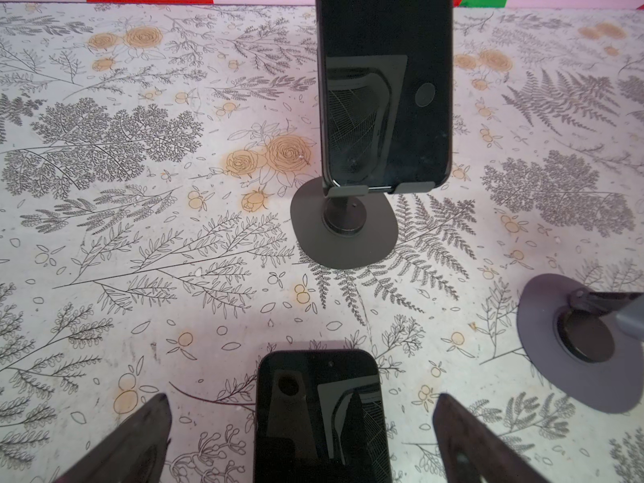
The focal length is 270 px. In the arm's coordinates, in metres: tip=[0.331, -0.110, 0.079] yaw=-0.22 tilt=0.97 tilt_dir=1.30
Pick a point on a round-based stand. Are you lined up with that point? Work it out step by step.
Round-based stand: at (359, 238)
Where the gripper would land if lowered straight down: (299, 404)
Offset right in the picture ≈ 0.044 m
Offset up in the picture ≈ 0.101 m
Picture right, in the arm's axes = (cos(yaw), sin(yaw)) = (cos(-0.22), sin(-0.22)) = (0.976, -0.218)
Picture up, in the arm's axes = (-sin(yaw), cos(yaw)) = (0.218, 0.976)
Move = offset right × picture right + offset up × picture up = 0.044 × (0.976, -0.218) + 0.101 × (0.218, 0.976) = (0.065, 0.089) m
Goal = tip + move = (0.331, -0.110) + (0.065, 0.089) = (0.396, -0.021) m
Distance to move = √(0.065² + 0.089²) = 0.110 m
Lined up (within 0.02 m)? 0.110 ≥ 0.02, so no
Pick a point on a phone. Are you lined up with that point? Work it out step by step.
Phone: at (321, 436)
Where the gripper would land if lowered straight down: (299, 404)
Offset right in the picture ≈ 0.012 m
Offset up in the picture ≈ -0.015 m
Picture right, in the arm's axes = (cos(yaw), sin(yaw)) = (cos(-0.22), sin(-0.22)) = (0.976, -0.218)
Picture up, in the arm's axes = (-sin(yaw), cos(yaw)) = (0.218, 0.976)
Move = offset right × picture right + offset up × picture up = 0.012 × (0.976, -0.218) + (-0.015) × (0.218, 0.976) = (0.008, -0.017) m
Goal = tip + move = (0.331, -0.110) + (0.008, -0.017) = (0.339, -0.127) m
Distance to move = √(0.008² + (-0.017)²) = 0.019 m
Lined up (within 0.02 m)? 0.019 < 0.02, so yes
